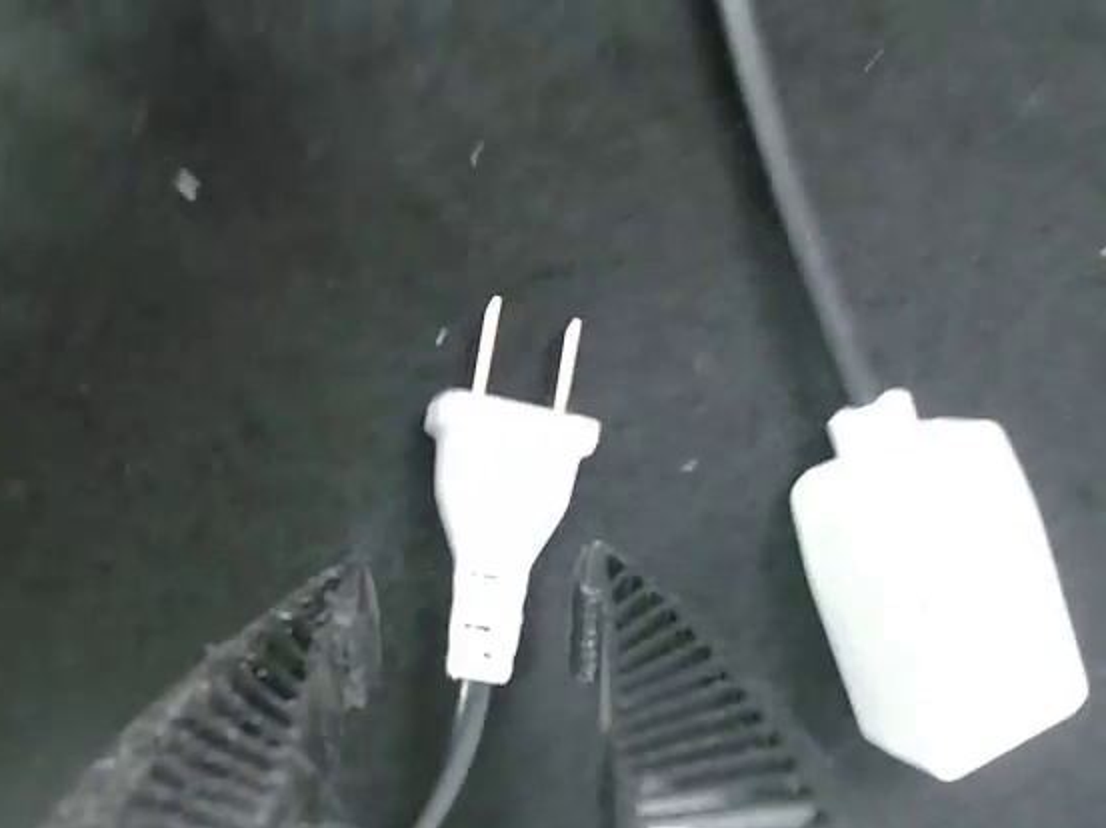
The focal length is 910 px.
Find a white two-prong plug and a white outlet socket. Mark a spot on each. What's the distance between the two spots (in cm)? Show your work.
White two-prong plug: at (507, 471), depth ≈ 12.1 cm
White outlet socket: at (939, 589), depth ≈ 13.5 cm
Offset in the image plane ≈ 6.7 cm
Depth offset = 13.5 − 12.1 = 1.4 cm
Distance = √(offset in the image plane² + depth offset²) = √(6.7² + 1.4²) = 6.8 cm
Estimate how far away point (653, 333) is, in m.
0.14
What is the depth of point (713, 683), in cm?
10.4
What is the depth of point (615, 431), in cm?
14.4
